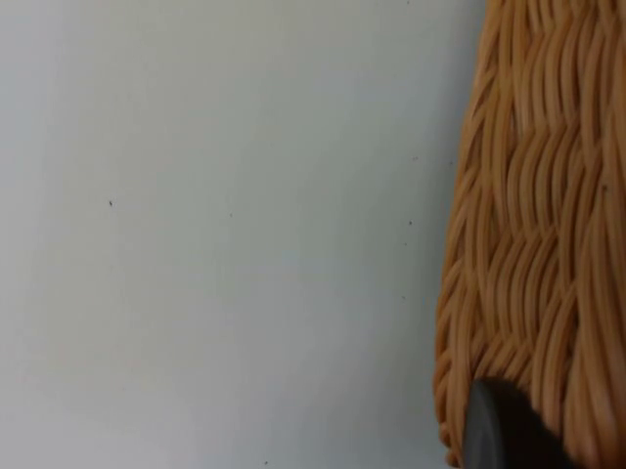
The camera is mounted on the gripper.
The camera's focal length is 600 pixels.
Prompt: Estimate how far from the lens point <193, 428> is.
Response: About 7.3 inches.

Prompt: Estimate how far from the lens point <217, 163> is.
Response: About 7.4 inches.

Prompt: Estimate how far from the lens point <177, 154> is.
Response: About 7.1 inches.

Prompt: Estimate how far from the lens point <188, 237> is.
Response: About 7.2 inches.

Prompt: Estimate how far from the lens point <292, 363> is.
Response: About 8.1 inches.

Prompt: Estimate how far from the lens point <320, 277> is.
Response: About 8.4 inches.

